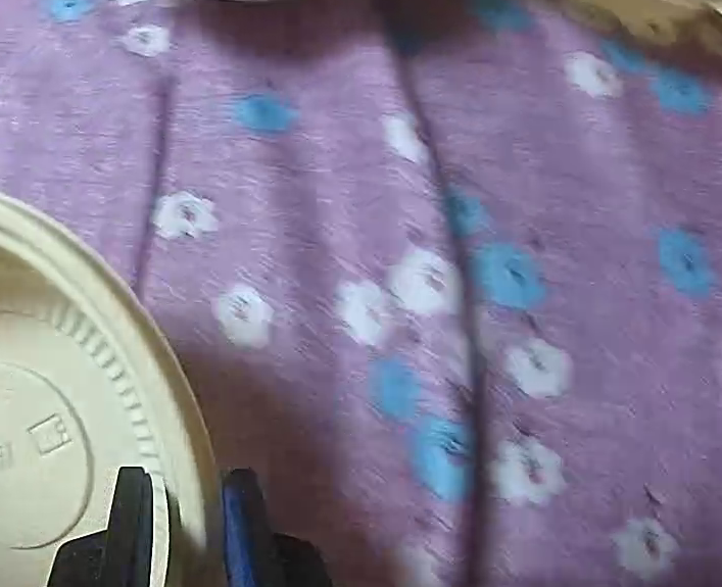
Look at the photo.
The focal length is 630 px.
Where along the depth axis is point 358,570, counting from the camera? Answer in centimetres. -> The camera is 15.9cm from point 358,570.
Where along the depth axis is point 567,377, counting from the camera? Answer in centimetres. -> The camera is 18.2cm from point 567,377.
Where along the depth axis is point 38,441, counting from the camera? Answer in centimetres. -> The camera is 14.9cm from point 38,441.
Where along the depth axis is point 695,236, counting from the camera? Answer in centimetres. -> The camera is 19.8cm from point 695,236.
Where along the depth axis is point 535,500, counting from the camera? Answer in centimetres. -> The camera is 16.8cm from point 535,500.
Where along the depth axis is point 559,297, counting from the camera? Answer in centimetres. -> The camera is 19.1cm from point 559,297.
